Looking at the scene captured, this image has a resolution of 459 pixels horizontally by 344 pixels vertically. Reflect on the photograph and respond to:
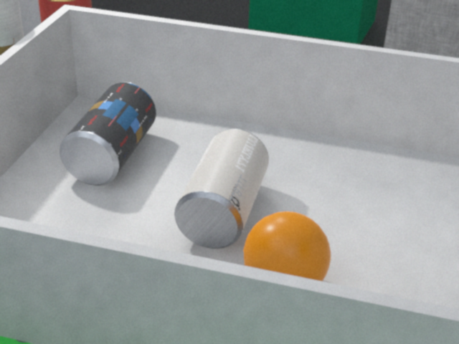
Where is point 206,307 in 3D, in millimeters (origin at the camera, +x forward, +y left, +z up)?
(490, 16, -95)

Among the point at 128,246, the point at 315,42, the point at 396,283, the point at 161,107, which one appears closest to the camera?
the point at 128,246

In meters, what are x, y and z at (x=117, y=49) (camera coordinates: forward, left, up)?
(0.850, 0.136, 0.149)

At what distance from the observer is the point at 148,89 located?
2.854ft

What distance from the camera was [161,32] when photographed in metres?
0.822

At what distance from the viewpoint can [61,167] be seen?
2.520ft

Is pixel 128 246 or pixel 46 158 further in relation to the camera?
pixel 46 158

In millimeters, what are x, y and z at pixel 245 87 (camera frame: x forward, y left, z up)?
(833, -19, 100)

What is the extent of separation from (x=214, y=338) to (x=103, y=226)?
0.732 feet

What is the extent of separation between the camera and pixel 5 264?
52.1 centimetres

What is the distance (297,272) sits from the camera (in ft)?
1.870

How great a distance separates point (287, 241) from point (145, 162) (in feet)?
0.865

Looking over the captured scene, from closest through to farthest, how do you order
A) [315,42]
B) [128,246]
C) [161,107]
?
[128,246]
[315,42]
[161,107]

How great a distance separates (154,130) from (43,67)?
0.146 metres

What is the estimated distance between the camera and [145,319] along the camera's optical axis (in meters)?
0.514

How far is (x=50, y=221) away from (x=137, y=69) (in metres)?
0.250

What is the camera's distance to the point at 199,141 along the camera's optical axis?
82.1cm

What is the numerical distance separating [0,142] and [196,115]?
0.245 meters

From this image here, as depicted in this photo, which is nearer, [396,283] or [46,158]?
[396,283]

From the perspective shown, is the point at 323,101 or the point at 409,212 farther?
the point at 323,101

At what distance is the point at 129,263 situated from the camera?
48.6cm

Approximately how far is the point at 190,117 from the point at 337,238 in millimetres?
273

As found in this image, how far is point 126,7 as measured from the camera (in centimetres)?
341.0
